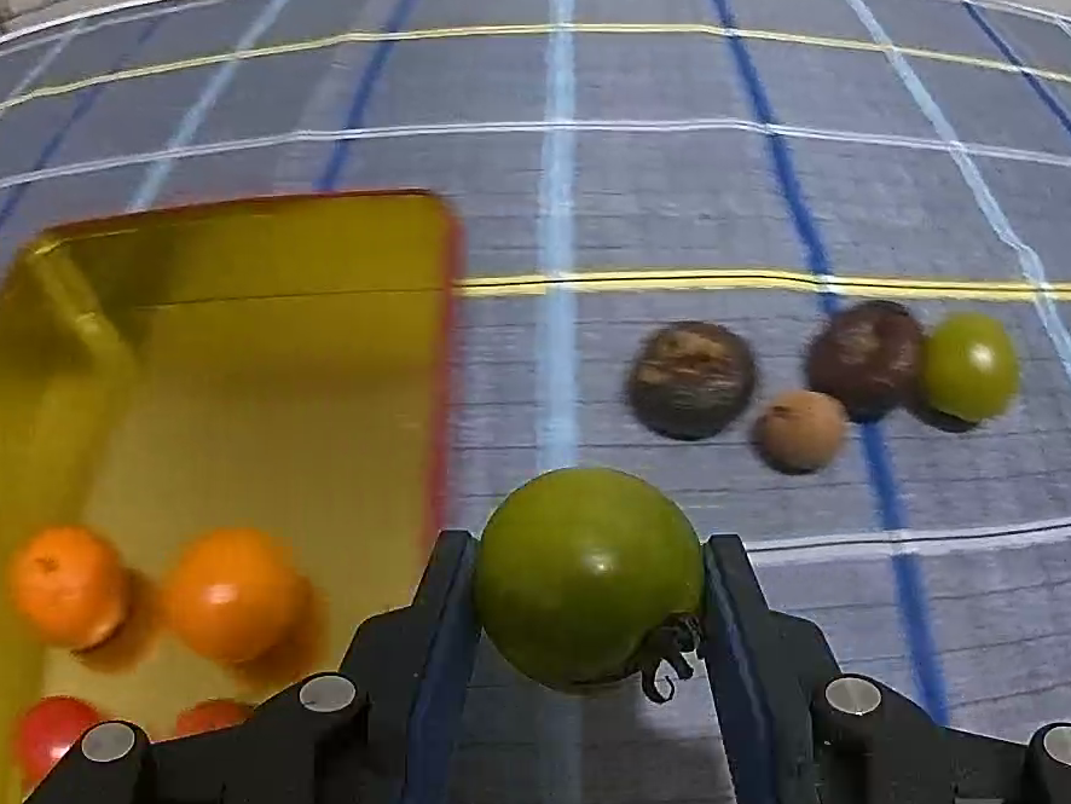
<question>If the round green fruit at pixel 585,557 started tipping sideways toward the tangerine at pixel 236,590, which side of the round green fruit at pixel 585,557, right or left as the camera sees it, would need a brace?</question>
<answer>left</answer>
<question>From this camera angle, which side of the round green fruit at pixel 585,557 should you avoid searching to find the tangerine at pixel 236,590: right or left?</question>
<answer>right</answer>
